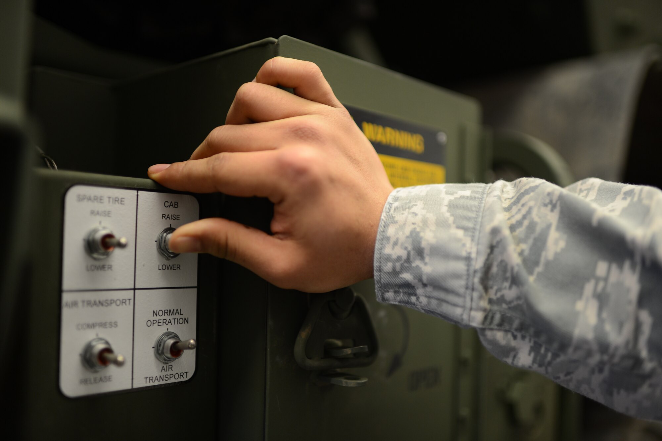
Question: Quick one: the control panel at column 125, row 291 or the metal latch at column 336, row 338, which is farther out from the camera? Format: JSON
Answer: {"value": "metal latch"}

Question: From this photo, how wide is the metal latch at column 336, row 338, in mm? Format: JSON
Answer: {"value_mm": 50}

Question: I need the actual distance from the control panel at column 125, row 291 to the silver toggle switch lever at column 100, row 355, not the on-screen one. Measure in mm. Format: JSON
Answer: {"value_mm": 37}

